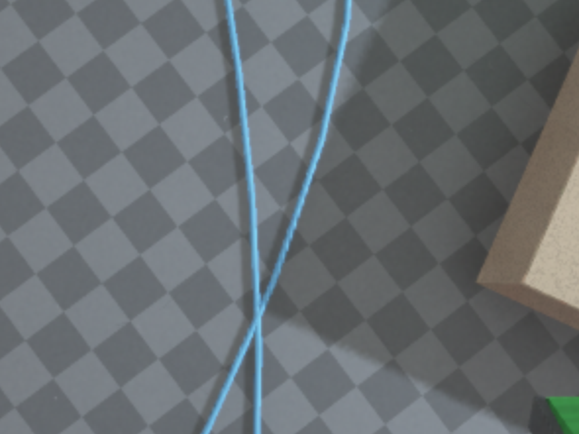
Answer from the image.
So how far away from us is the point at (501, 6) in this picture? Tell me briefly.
36.5 centimeters or so.
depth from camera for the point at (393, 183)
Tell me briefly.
Its depth is about 35.4 centimeters.
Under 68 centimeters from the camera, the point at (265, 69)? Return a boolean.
True
